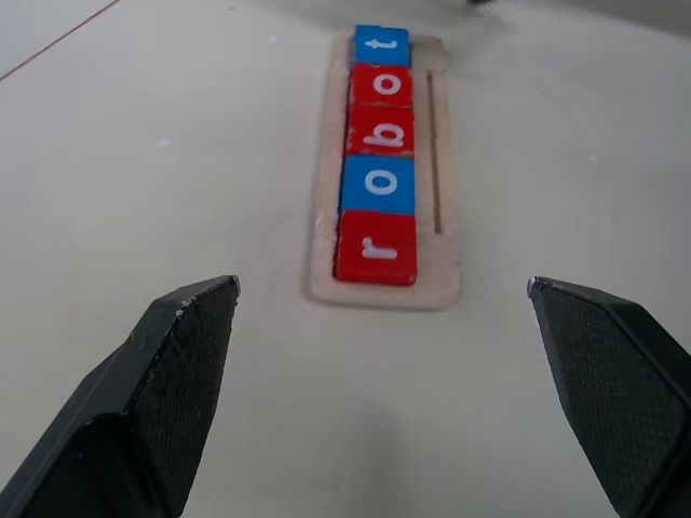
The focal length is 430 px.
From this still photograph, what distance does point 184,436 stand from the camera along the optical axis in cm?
7.0

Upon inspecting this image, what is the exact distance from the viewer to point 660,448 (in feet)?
0.198

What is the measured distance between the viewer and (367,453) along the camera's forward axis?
13.8cm

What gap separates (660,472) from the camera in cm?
6.0

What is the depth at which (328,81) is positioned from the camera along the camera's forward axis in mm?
226

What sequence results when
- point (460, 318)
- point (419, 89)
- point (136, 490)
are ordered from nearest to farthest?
point (136, 490) < point (460, 318) < point (419, 89)

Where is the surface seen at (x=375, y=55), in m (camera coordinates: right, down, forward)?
(0.016, -0.109, 0.226)

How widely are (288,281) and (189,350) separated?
0.312ft

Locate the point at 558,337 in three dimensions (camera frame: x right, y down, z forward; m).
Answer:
(0.045, 0.016, 0.089)

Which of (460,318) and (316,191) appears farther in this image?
(316,191)

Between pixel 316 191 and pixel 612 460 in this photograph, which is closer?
pixel 612 460

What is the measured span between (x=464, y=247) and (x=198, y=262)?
0.110 meters

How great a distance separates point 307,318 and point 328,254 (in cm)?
2.9

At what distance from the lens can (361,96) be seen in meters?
0.210

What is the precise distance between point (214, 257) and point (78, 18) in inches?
7.36

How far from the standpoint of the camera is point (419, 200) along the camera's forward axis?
7.55 inches

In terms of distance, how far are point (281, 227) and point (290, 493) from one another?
0.100 meters

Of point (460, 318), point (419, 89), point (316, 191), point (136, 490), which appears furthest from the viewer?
point (419, 89)

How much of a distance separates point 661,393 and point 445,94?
0.197 meters

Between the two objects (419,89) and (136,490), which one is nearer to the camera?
(136,490)

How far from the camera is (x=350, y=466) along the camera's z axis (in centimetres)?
13.5

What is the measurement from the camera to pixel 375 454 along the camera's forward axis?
13.8cm

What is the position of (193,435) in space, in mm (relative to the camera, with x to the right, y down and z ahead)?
(-27, 31, 74)
